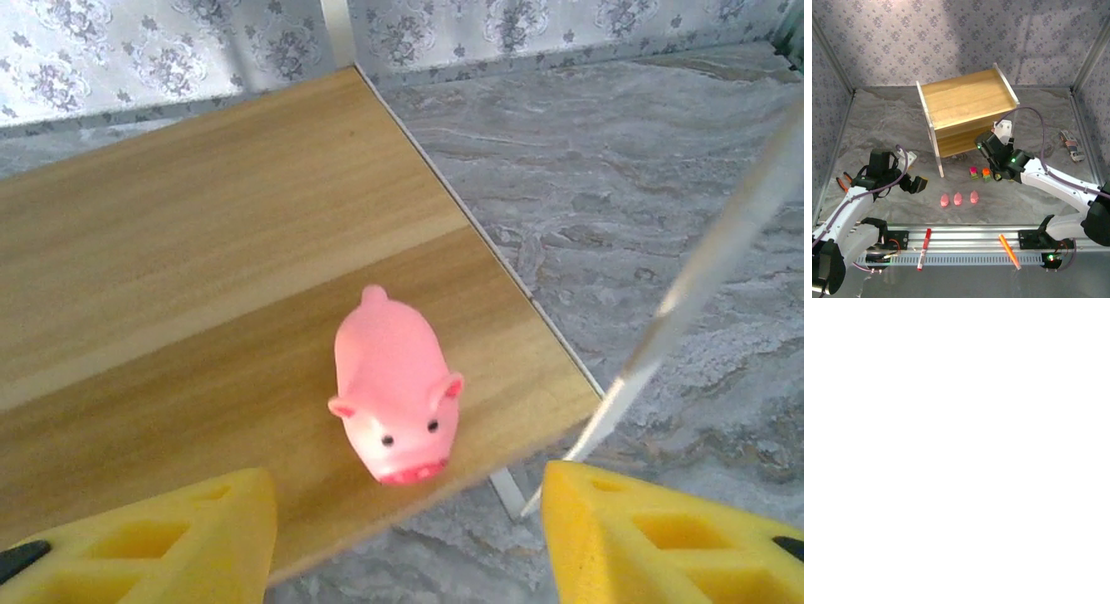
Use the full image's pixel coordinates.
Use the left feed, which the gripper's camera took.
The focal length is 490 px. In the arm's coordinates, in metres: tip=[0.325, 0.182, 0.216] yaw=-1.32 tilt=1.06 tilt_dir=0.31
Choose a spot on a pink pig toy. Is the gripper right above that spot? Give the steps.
Pink pig toy: at (390, 393)
Going straight down, the gripper lands at: (446, 590)
Error right in the image ~ -0.006 m
Error up in the image ~ 0.025 m
Image right, in the arm's axes = (cos(yaw), sin(yaw)) = (cos(-1.32), sin(-1.32)) = (0.248, -0.969)
Image up, in the arm's axes = (-sin(yaw), cos(yaw)) = (0.969, 0.248)
Move = error right * image right + error up * image up = -0.006 * (0.248, -0.969) + 0.025 * (0.969, 0.248) = (0.023, 0.012) m
Target = tip + move = (0.325, 0.182) + (0.023, 0.012) = (0.348, 0.194) m
Distance to move = sqrt(0.023**2 + 0.012**2) = 0.026 m
Lined up (within 0.02 m)? 0.026 >= 0.02, so no
